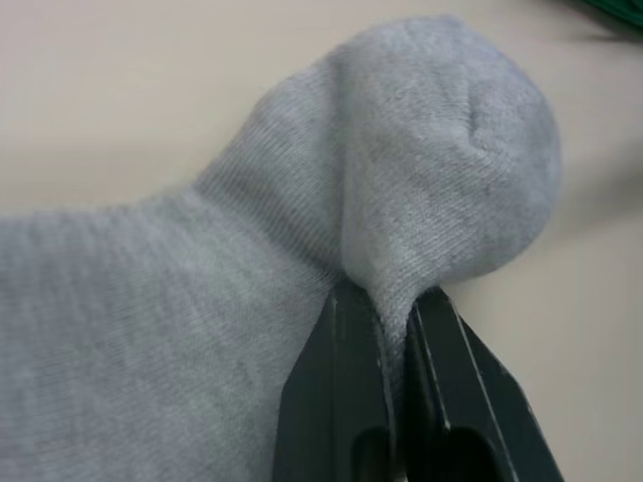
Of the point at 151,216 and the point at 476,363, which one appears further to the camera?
the point at 151,216

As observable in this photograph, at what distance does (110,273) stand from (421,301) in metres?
0.052

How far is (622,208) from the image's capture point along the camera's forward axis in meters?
0.164

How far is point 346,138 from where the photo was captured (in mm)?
95

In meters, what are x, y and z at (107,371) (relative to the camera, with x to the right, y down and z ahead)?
(-0.033, 0.020, 0.070)

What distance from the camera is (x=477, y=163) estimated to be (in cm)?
8.0

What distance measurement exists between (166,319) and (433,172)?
0.172ft

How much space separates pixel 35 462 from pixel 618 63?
275mm

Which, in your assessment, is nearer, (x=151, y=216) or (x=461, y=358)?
(x=461, y=358)

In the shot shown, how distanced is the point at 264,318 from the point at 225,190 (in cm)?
3.1

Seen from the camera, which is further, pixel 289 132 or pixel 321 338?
pixel 289 132

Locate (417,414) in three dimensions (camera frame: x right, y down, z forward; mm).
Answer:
(14, 25, 63)

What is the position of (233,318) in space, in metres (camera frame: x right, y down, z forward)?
(-0.016, 0.014, 0.083)

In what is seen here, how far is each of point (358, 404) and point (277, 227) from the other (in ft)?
0.153

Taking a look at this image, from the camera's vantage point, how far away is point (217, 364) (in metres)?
0.077

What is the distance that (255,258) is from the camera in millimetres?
94

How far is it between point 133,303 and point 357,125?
5.3 cm

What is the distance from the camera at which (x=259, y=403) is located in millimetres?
76

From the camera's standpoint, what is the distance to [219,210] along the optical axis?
98 mm

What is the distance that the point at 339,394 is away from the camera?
6.1cm

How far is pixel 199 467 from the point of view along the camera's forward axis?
67mm
